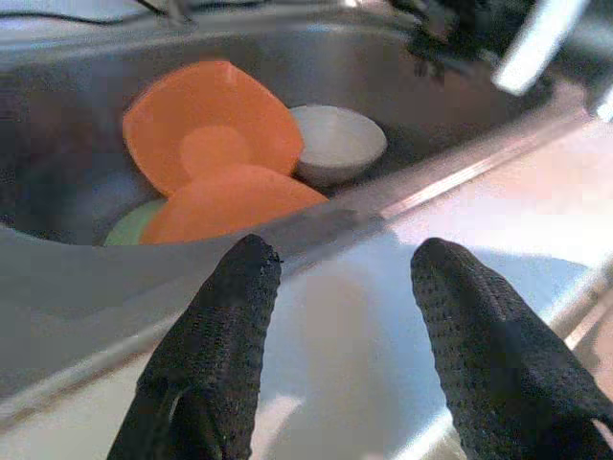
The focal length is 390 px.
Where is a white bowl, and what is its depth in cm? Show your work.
Location: (338, 141)
Edges: (304, 147), (387, 141)
Apparent span = sqrt((387 - 304)^2 + (147 - 141)^2) = 83 px
Real span: about 11.4 cm
Depth = focal length * real span / apparent span = 390 * 11.4 / 83 = 53.6 cm
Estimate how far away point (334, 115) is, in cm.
54.7
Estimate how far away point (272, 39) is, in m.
0.487
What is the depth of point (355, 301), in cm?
14.1
